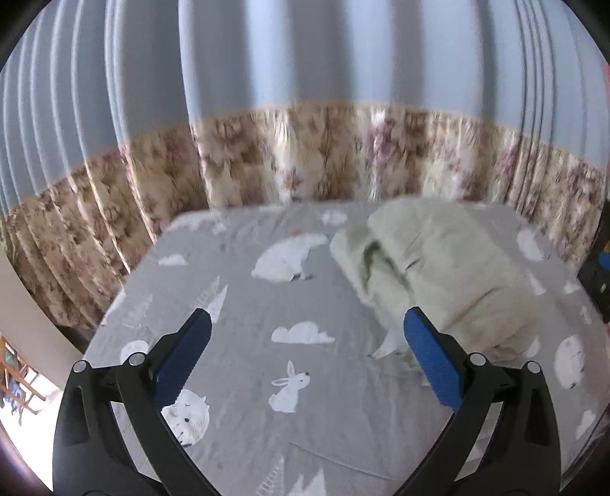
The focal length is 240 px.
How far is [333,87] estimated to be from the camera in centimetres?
49.5

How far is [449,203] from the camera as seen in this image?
0.324 m

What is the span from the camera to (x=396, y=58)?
0.407 metres

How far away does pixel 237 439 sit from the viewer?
0.591 feet

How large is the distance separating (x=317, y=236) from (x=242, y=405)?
1.117 ft

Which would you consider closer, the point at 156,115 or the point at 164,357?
the point at 164,357

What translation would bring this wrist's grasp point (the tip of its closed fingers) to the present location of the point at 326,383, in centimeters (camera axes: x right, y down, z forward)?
(2.5, 12.4, 10.6)

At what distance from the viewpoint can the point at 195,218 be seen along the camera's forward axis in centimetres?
58.6

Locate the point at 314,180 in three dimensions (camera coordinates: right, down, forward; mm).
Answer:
(25, -165, 591)

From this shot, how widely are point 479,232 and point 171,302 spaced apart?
0.517 meters

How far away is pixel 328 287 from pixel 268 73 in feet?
1.585

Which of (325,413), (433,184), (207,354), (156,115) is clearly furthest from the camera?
(433,184)

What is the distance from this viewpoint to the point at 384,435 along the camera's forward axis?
175 mm

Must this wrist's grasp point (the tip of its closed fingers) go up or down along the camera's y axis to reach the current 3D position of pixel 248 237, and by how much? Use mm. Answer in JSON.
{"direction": "up", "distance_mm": 50}

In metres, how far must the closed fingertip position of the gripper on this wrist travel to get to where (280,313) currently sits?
0.209

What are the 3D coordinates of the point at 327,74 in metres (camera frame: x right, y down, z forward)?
(0.055, -0.416, 0.464)

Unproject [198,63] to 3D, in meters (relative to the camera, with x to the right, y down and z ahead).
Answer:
(-0.250, -0.424, 0.385)

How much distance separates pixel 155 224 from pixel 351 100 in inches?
25.14

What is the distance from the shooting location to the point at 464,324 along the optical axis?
7.60 inches

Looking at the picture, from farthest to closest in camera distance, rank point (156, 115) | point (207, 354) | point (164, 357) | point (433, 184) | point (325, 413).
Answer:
point (433, 184), point (156, 115), point (207, 354), point (325, 413), point (164, 357)

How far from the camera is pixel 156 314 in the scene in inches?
12.79

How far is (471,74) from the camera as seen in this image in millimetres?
370

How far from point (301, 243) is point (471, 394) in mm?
416

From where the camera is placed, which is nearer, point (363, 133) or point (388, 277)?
point (388, 277)

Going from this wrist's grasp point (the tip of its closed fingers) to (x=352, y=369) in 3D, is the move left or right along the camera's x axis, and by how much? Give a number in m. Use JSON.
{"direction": "right", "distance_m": 0.056}

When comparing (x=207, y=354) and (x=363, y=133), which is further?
(x=363, y=133)

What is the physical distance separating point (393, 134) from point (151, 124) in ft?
2.051
